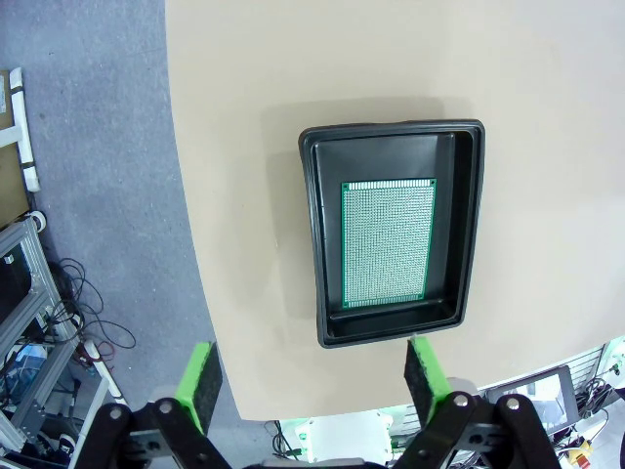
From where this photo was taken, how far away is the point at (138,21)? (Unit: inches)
33.6 in
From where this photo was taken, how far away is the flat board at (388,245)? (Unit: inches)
11.8 in
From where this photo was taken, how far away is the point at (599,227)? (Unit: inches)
12.5 in
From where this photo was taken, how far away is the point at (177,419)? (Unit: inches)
3.6 in
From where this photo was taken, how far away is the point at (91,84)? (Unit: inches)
36.3 in
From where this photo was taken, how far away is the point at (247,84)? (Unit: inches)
9.3 in
